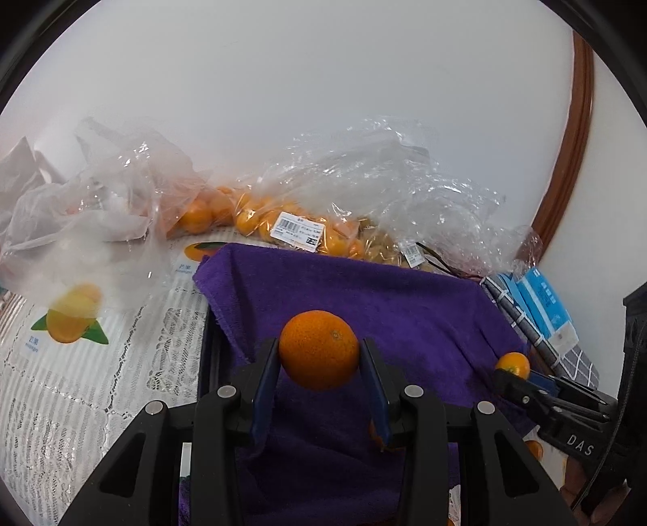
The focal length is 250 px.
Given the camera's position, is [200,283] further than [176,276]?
No

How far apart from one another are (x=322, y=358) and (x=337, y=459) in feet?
0.23

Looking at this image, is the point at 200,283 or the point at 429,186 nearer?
the point at 200,283

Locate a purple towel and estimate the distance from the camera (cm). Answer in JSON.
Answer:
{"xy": [384, 295], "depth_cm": 26.4}

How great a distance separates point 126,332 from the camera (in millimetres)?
141

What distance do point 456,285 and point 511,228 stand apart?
0.39 meters

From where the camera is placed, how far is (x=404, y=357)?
20.3cm

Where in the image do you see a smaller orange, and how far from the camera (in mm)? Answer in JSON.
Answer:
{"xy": [514, 361], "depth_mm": 138}

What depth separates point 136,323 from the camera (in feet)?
0.49

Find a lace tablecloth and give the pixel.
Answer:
[81, 384]

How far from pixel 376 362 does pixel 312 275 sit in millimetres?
146

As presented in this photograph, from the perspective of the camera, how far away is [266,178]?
0.31 metres

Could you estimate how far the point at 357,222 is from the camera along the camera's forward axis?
0.33m

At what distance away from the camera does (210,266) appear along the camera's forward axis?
177mm

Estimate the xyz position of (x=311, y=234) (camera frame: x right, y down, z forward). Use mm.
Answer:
(-9, -54, 290)

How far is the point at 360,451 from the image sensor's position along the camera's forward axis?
0.406 feet

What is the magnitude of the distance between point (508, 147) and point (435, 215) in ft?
0.89

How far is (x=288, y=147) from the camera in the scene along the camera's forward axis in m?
0.32

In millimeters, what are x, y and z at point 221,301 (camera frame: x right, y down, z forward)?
(-63, 13, 153)

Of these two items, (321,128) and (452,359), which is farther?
(321,128)
